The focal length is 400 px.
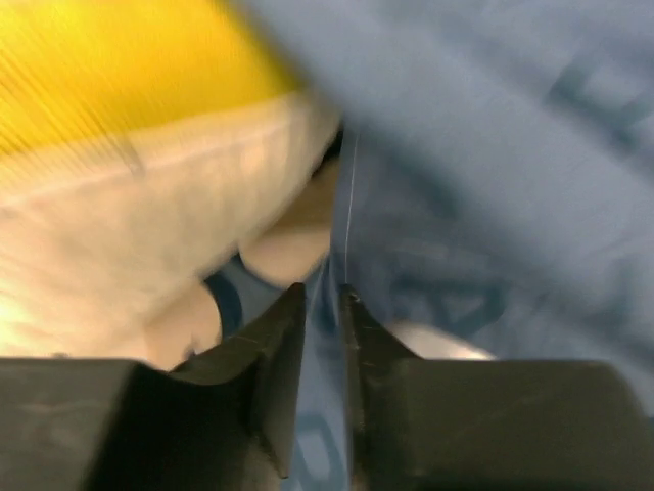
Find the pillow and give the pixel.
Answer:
[154,205]

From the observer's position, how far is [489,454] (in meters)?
0.03

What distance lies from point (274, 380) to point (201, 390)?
0.05m

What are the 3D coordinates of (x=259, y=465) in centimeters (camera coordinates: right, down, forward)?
(-1.5, 4.7, 8.3)

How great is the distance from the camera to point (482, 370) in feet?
0.11

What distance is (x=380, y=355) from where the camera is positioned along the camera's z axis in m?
0.08

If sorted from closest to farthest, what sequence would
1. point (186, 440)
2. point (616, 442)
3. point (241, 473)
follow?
point (616, 442) < point (186, 440) < point (241, 473)

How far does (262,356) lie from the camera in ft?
0.28

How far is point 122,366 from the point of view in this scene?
37 millimetres

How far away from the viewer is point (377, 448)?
57mm

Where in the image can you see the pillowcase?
(492, 153)

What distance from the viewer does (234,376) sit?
0.07 m

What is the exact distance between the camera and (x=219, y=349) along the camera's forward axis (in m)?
0.09

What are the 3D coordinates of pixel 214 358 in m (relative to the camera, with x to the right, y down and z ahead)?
(-0.024, 0.023, 0.079)

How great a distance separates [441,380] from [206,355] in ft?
0.20

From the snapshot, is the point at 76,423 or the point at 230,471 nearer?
the point at 76,423

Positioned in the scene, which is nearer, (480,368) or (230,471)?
(480,368)

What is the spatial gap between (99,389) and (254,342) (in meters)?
0.06
